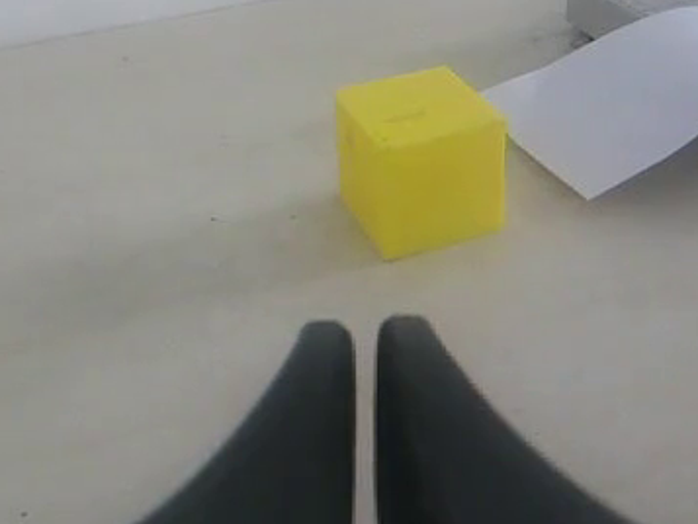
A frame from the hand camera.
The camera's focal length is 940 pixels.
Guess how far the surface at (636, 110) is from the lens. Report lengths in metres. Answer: Approximately 0.469 m.
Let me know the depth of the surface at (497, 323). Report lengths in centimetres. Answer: 39.9 cm from the camera.
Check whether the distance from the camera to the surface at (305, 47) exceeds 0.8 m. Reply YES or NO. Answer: NO
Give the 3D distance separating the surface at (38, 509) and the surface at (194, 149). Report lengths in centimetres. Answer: Close to 22.9 cm.
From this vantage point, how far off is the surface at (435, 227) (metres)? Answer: It's roughly 0.430 m from the lens.
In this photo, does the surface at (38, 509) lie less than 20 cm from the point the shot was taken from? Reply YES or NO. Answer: NO
